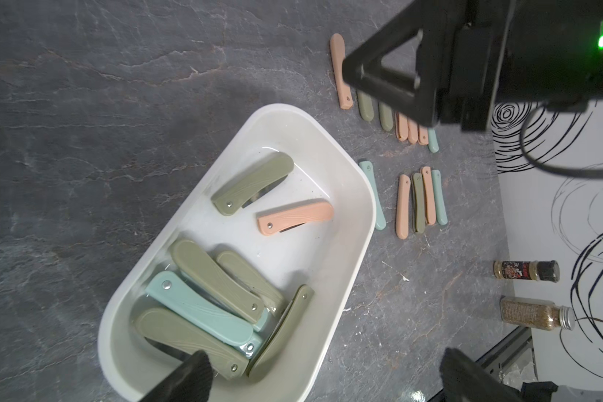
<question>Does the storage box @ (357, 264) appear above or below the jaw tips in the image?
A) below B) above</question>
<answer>B)</answer>
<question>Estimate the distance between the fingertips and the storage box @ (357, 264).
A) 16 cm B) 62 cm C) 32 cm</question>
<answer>A)</answer>
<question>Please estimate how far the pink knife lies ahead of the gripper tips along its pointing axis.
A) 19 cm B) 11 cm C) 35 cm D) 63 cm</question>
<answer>A)</answer>
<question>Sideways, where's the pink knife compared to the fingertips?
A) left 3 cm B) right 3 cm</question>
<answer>A)</answer>
